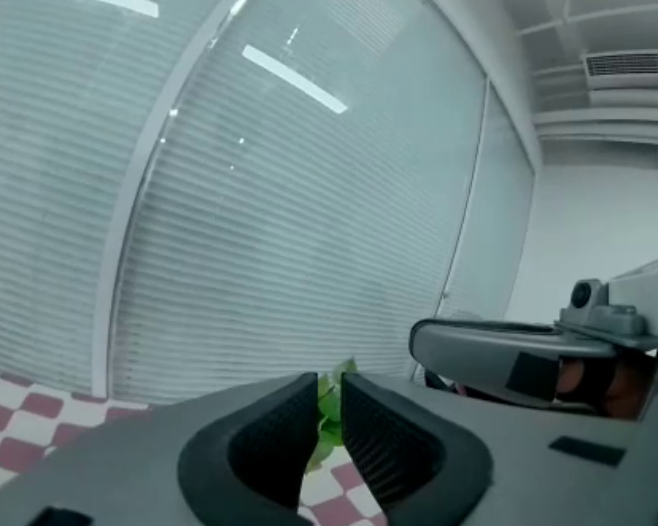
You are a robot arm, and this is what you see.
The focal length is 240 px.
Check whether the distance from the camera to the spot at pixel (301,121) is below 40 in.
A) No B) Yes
B
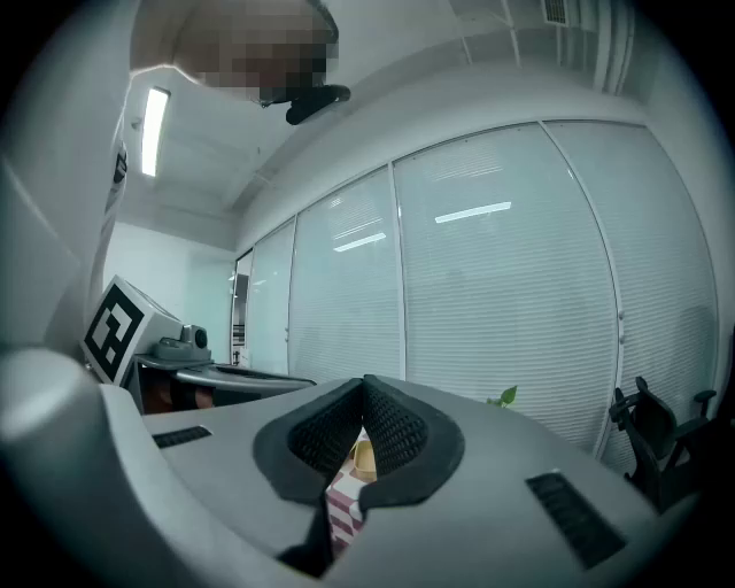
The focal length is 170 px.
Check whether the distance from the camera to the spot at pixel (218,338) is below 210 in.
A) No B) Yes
B
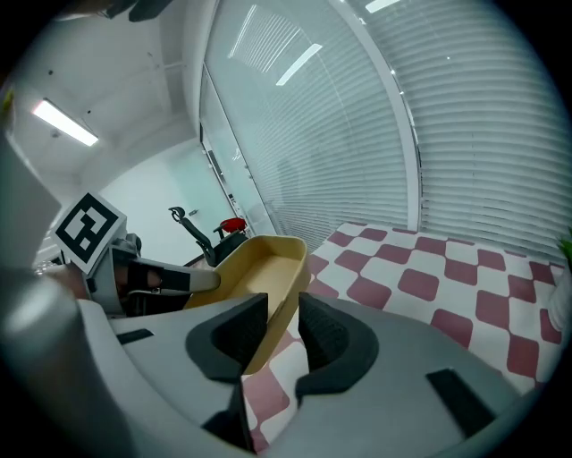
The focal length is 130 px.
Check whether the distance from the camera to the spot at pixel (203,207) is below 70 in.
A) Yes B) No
B
